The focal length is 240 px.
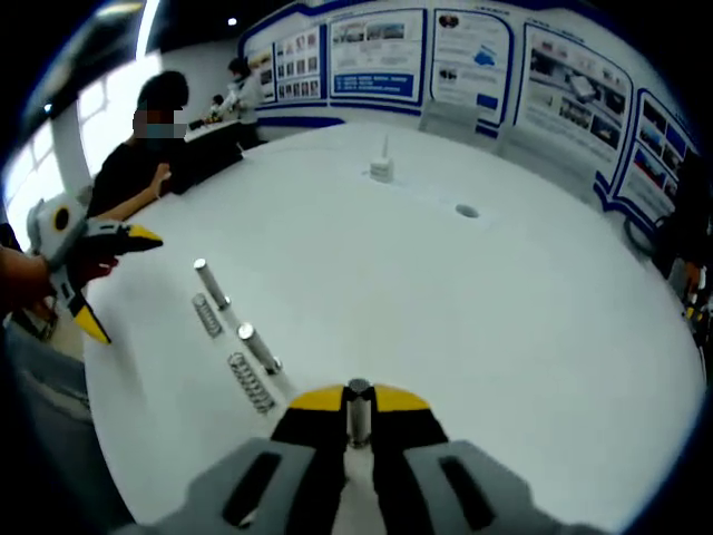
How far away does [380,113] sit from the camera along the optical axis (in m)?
1.942

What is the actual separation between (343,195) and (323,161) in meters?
0.199

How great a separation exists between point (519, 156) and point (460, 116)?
39.73 inches

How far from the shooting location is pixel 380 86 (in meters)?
1.734

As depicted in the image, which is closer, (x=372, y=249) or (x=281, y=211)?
(x=372, y=249)

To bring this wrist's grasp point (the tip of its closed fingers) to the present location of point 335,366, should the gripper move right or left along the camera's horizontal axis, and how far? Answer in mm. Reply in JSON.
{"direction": "left", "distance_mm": 23}

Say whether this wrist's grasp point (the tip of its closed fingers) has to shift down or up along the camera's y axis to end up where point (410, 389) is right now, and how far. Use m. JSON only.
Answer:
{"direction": "down", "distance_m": 0.024}

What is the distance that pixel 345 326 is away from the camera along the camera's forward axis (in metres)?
0.199

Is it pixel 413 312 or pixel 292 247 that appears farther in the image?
pixel 292 247

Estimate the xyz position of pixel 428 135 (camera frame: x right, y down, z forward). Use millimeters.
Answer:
(273, -562, 797)

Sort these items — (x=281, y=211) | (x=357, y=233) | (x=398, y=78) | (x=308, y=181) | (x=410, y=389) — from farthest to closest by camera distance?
(x=398, y=78), (x=308, y=181), (x=281, y=211), (x=357, y=233), (x=410, y=389)

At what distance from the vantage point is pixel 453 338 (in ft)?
0.624

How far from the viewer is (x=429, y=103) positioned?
1419 mm

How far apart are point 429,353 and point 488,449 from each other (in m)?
0.097

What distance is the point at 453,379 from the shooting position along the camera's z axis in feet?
0.535

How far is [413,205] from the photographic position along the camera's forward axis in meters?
0.349

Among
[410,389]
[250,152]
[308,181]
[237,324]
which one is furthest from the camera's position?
[250,152]

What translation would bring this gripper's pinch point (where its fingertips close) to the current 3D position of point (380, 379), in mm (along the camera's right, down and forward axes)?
(11, 17, 40)

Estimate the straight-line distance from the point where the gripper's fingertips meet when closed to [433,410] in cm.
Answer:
6.6

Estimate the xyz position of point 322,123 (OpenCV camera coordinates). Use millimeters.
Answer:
(-476, -1908, 2481)

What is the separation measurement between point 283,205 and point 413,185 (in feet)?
0.774

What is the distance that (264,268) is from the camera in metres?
0.248

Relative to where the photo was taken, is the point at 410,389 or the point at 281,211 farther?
the point at 281,211

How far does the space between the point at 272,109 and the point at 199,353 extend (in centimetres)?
399.5

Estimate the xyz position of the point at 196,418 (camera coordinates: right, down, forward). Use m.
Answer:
(-0.131, 0.115, 0.127)

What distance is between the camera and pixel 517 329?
193mm

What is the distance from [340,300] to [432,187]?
0.304 m
